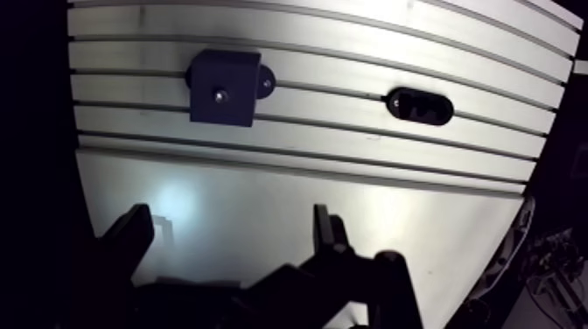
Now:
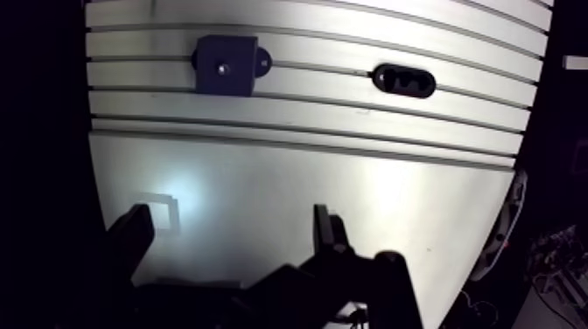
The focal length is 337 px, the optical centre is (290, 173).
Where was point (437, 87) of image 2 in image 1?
[454, 114]
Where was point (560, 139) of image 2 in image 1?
[562, 143]
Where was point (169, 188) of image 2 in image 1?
[163, 205]
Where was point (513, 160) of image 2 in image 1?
[523, 186]
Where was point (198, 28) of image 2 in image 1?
[192, 41]
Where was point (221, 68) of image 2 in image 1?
[219, 95]
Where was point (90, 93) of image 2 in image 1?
[75, 107]
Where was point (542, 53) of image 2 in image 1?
[565, 80]
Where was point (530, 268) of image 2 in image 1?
[525, 269]
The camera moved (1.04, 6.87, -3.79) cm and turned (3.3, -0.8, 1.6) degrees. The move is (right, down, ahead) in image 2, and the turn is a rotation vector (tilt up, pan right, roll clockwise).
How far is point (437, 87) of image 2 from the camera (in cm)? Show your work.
Match in image 1: (454, 114)
Lens distortion: too large to triangulate
Depth by eye: about 49.8 cm
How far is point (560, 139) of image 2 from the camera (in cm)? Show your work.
Match in image 1: (562, 143)
Lens distortion: too large to triangulate
Depth by eye: about 157.9 cm
